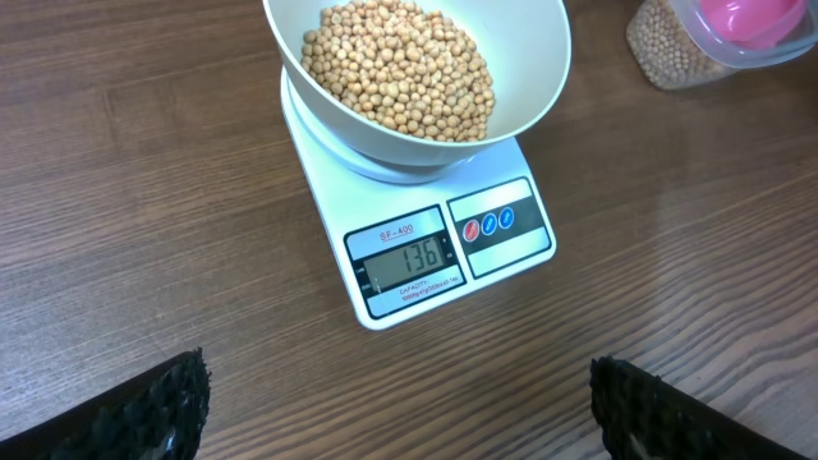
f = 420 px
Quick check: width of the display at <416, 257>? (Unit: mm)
Best guess: 20 millimeters.
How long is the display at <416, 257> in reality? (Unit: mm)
About 48 millimeters, I think.
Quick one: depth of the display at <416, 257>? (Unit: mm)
Somewhere near 260 millimeters.
